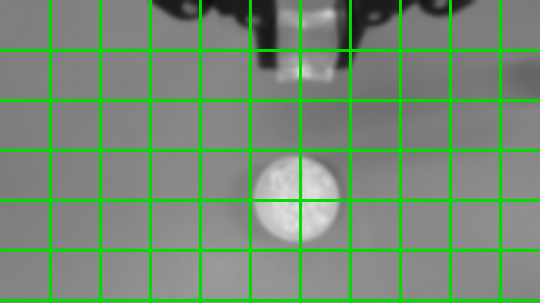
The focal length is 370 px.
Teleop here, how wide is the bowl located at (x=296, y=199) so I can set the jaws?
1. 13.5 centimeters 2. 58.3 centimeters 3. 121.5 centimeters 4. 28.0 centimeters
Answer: 1. 13.5 centimeters
